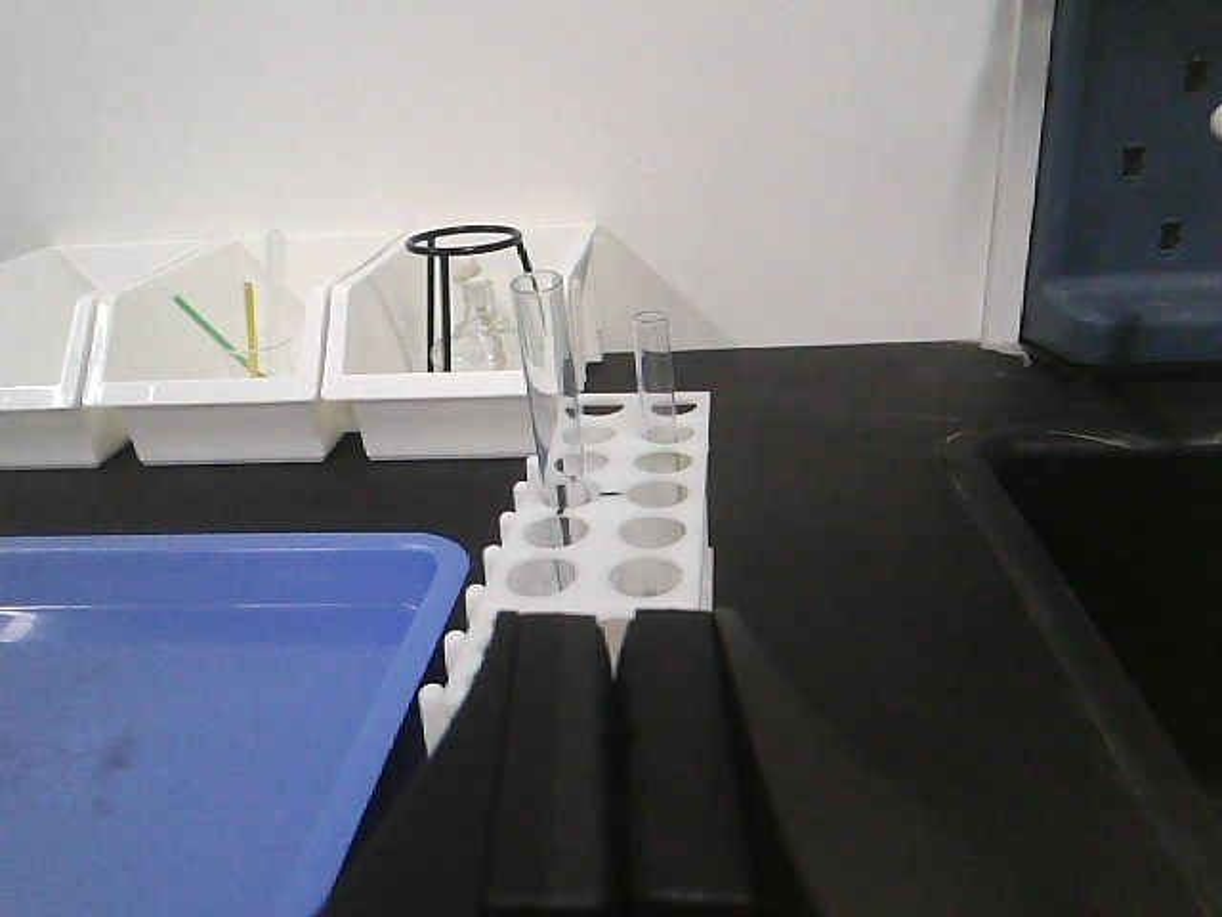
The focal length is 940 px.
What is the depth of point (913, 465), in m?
0.58
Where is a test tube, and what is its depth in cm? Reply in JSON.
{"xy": [652, 329], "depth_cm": 38.6}
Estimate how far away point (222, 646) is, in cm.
44.4
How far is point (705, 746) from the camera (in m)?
0.09
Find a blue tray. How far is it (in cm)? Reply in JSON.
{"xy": [205, 688], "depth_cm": 41.7}
